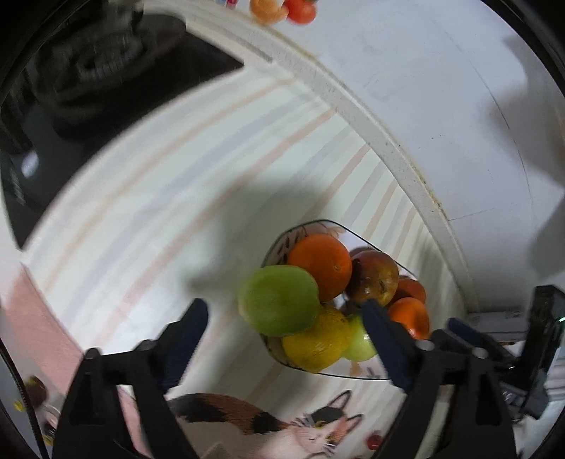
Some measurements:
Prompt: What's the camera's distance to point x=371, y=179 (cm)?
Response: 31.2 cm

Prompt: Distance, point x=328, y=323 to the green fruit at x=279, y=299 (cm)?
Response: 5.8 cm

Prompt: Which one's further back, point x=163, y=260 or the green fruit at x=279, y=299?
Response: point x=163, y=260

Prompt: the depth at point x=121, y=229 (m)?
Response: 0.168 m

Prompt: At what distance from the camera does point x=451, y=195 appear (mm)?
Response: 289 mm

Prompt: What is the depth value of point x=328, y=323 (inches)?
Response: 6.5 in

